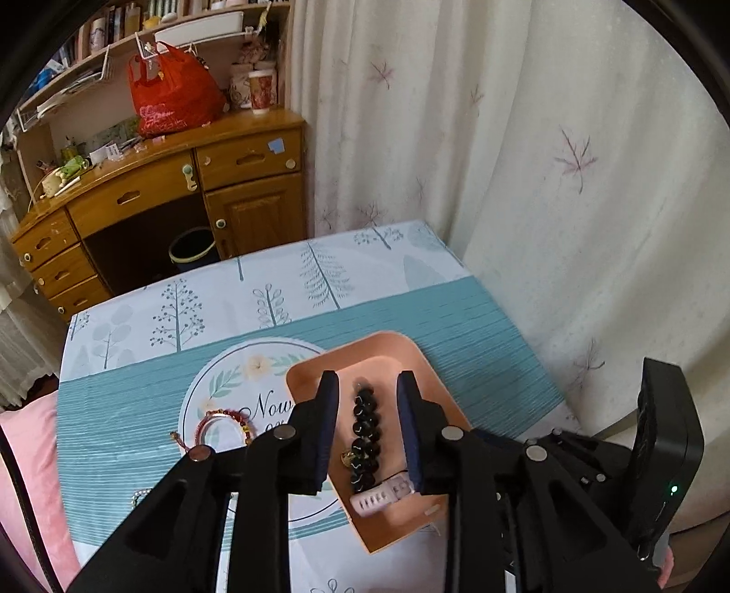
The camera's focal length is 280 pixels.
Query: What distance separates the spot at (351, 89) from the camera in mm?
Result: The depth is 433 mm.
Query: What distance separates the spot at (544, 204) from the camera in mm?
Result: The depth is 250 mm.
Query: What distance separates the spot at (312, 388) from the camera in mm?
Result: The depth is 273 mm.
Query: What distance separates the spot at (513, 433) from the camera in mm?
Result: The depth is 259 mm.
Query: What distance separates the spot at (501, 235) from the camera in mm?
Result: The depth is 335 mm.
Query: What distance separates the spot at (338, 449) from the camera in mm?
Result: The depth is 239 mm.
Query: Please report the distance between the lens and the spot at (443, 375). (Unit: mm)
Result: About 301 mm from the camera.
